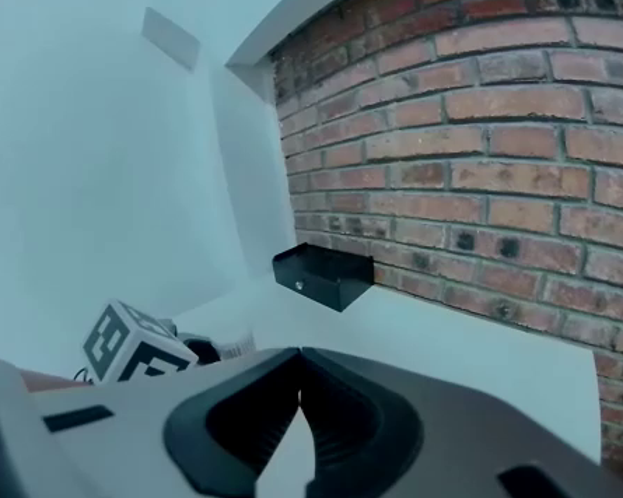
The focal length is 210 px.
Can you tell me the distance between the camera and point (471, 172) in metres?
0.29

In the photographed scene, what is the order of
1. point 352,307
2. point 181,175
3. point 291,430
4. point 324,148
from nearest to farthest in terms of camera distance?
1. point 291,430
2. point 352,307
3. point 324,148
4. point 181,175

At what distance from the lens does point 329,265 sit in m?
0.50

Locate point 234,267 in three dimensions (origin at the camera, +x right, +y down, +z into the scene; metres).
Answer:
(-0.260, 0.064, 0.681)

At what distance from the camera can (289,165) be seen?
0.62 metres

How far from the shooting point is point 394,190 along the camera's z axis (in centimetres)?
41.1

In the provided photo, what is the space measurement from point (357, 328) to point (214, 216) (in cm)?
56.1

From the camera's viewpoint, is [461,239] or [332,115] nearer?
[461,239]

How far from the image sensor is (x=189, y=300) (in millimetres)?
645

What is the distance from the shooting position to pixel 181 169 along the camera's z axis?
0.57m

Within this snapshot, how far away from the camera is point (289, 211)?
68.7 cm

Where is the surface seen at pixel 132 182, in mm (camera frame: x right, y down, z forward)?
(-516, -192, 478)

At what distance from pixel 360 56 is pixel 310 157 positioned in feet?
0.92

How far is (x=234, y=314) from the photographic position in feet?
1.58

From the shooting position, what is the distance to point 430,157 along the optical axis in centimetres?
33.5

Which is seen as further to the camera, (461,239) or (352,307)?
(352,307)

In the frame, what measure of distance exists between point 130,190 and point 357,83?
65.7 cm

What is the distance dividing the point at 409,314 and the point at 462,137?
34.4 cm

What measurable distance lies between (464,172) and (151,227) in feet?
2.56

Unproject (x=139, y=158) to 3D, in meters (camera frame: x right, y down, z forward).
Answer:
(-0.500, -0.263, 0.478)

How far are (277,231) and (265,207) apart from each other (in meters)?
0.09

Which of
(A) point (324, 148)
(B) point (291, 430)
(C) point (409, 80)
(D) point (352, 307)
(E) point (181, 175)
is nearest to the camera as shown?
(B) point (291, 430)
